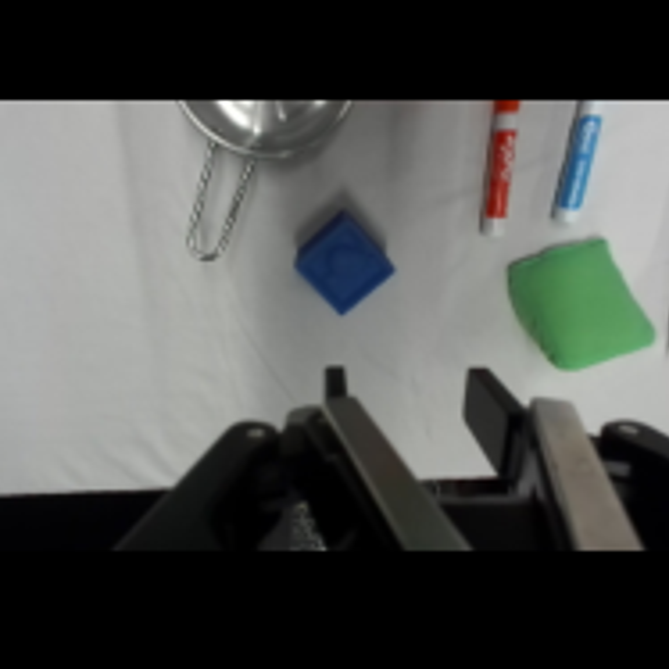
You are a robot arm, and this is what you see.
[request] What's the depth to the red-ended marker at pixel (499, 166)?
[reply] ~0.348 meters
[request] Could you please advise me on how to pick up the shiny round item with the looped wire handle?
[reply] Grip it gently by its looped wire handle and lift it slowly, keeping it level.
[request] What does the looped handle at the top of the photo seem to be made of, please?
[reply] Twisted metal wire
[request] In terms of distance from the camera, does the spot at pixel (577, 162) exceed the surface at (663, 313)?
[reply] no
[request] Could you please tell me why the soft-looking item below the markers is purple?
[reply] That item is actually green, not purple.
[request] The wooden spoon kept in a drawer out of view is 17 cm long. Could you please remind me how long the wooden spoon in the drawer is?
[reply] The wooden spoon in the drawer is 17 cm long.
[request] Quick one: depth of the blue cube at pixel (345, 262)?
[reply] ~0.333 meters
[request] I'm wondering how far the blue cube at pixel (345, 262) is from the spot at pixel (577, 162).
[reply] ~0.203 meters
